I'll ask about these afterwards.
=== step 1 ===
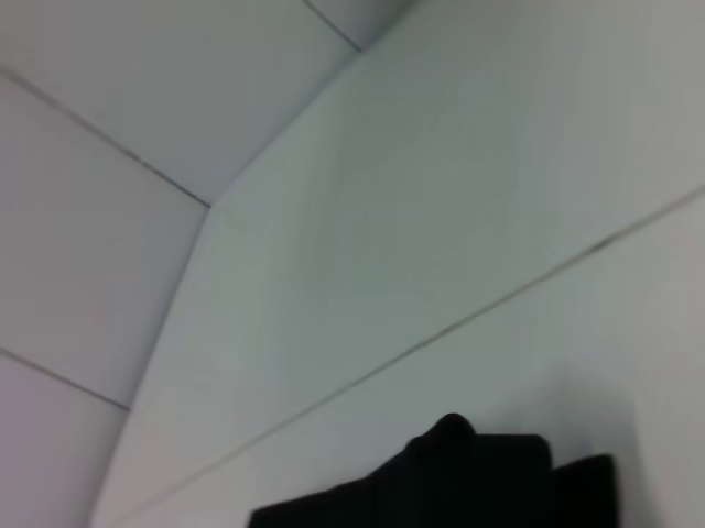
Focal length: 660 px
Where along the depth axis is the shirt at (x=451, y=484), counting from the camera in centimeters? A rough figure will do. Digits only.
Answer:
28
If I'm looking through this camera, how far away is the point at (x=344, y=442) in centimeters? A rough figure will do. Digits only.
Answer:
45
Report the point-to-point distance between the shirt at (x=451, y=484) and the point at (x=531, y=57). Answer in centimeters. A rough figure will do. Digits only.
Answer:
38
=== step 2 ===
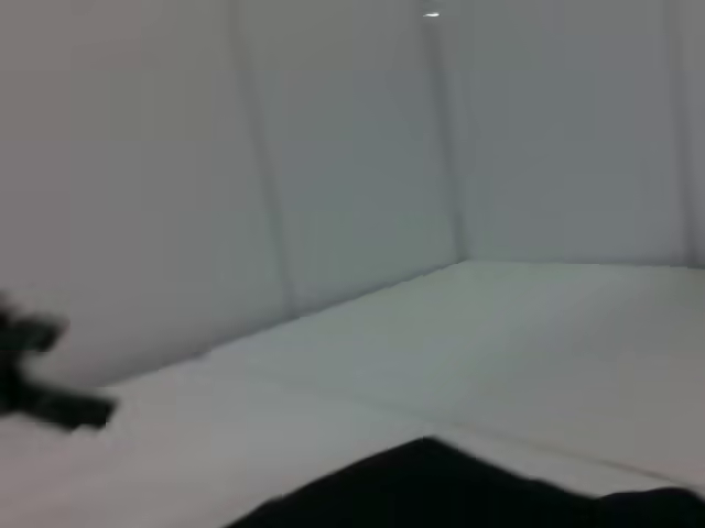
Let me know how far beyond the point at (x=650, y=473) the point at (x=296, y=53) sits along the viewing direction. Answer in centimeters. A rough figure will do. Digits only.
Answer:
58
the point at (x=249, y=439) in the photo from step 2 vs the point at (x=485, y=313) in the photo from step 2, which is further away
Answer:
point at (x=485, y=313) in the photo from step 2
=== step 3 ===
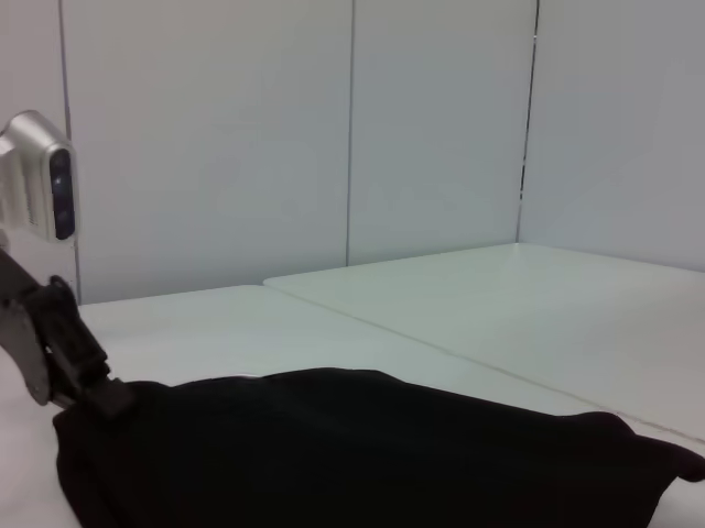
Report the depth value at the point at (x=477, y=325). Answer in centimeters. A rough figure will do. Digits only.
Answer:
74
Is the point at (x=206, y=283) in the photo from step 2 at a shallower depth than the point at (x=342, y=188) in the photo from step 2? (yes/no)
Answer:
Yes.
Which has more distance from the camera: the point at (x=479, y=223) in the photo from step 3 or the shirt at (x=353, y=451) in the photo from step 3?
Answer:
point at (x=479, y=223) in the photo from step 3
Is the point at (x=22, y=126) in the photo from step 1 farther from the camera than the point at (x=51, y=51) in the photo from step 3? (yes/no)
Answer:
Yes.
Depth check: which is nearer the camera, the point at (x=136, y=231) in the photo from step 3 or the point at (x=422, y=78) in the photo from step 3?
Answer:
point at (x=136, y=231) in the photo from step 3
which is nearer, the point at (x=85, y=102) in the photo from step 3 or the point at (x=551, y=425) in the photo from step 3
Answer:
point at (x=551, y=425) in the photo from step 3
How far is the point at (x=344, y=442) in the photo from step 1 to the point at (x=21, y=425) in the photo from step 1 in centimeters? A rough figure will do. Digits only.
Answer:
58
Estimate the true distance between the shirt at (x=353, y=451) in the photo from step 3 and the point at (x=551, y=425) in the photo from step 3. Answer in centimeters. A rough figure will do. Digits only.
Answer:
15
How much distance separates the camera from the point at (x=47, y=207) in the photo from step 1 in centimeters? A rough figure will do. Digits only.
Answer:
100
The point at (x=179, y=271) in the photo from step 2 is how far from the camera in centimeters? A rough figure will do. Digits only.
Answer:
92
